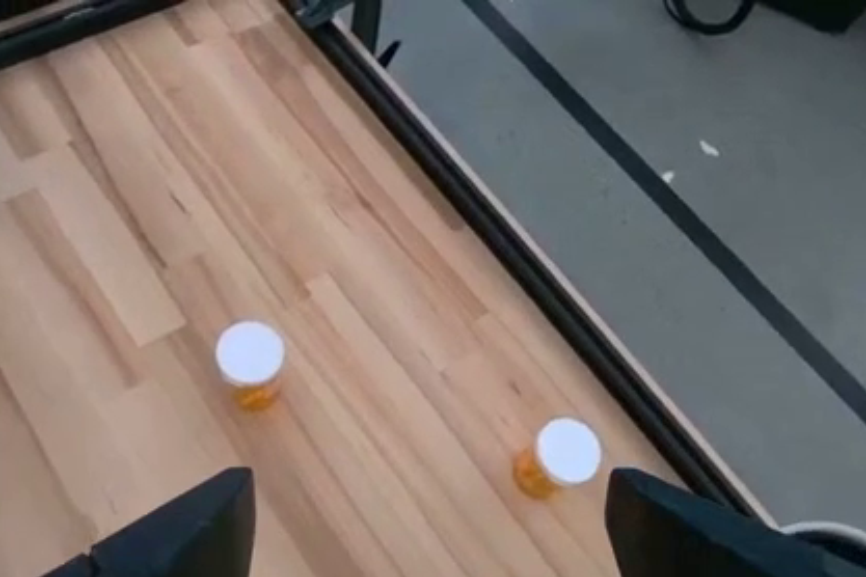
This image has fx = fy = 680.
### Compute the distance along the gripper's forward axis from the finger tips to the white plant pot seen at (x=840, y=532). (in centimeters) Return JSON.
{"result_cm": 23}

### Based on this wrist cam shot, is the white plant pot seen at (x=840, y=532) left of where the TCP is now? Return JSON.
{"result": false}

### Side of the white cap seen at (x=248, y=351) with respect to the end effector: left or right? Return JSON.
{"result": "left"}

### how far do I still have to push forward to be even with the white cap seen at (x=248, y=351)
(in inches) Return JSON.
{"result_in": 13}

